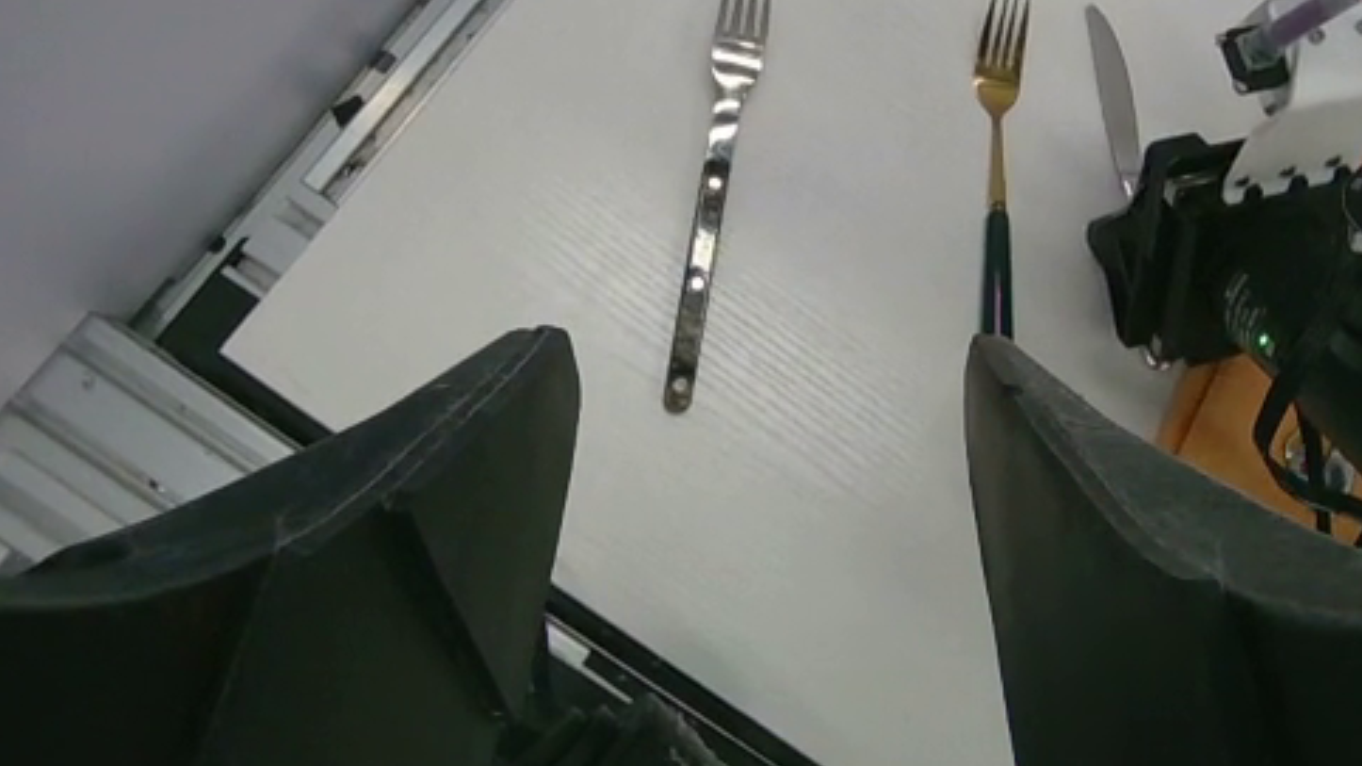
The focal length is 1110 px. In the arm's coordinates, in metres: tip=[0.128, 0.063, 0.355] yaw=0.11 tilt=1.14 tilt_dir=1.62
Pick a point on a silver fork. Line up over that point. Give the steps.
Silver fork: pixel (741, 32)
Where the gripper would land: (680, 454)
Error right in the image ≈ 0.021 m
Error up in the image ≈ 0.199 m
Image right, in the arm's axes = (cos(yaw), sin(yaw)) = (cos(0.11), sin(0.11)) = (0.994, 0.110)
Image up, in the arm's axes = (-sin(yaw), cos(yaw)) = (-0.110, 0.994)
Move = error right · image right + error up · image up = 0.021 · (0.994, 0.110) + 0.199 · (-0.110, 0.994) = (-0.001, 0.200) m
Target = tip + move = (0.128, 0.063) + (-0.001, 0.200) = (0.127, 0.263) m
Length of the move = √((-0.001)² + 0.200²) = 0.200 m
Lined up to begin with (within 0.02 m)? 0.200 ≥ 0.02, so no
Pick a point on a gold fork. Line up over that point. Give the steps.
Gold fork: pixel (1004, 26)
Where the gripper would land: (680, 454)
Error right in the image ≈ 0.155 m
Error up in the image ≈ 0.215 m
Image right, in the arm's axes = (cos(yaw), sin(yaw)) = (cos(0.11), sin(0.11)) = (0.994, 0.110)
Image up, in the arm's axes = (-sin(yaw), cos(yaw)) = (-0.110, 0.994)
Move = error right · image right + error up · image up = 0.155 · (0.994, 0.110) + 0.215 · (-0.110, 0.994) = (0.130, 0.231) m
Target = tip + move = (0.128, 0.063) + (0.130, 0.231) = (0.258, 0.294) m
Length of the move = √(0.130² + 0.231²) = 0.265 m
Lined up to begin with (within 0.02 m)? 0.265 ≥ 0.02, so no
